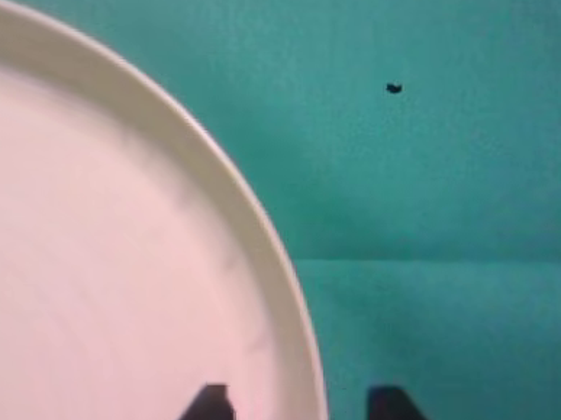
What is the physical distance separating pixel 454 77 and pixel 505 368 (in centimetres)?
7.5

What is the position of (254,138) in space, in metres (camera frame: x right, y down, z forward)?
(-0.007, -0.018, 0.182)

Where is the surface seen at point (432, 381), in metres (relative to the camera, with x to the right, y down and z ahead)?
(0.038, 0.043, 0.176)

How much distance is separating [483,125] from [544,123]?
16mm

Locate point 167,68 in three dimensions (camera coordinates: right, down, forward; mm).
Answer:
(-29, -36, 182)

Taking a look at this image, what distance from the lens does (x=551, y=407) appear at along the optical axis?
0.577ft

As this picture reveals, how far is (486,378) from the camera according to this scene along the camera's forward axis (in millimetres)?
176

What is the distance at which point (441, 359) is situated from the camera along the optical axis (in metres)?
0.177

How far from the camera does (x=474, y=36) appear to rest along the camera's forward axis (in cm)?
18.4

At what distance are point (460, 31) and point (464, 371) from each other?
0.087 metres

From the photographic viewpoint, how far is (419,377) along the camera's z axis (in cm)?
17.6

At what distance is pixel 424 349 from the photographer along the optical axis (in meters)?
0.177

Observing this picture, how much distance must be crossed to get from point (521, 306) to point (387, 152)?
0.052 m

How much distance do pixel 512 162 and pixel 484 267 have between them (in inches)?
1.09

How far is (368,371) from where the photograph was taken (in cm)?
17.6

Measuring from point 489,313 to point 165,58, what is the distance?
0.342 feet

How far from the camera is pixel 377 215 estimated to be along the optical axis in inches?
7.13

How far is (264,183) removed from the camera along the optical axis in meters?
0.181
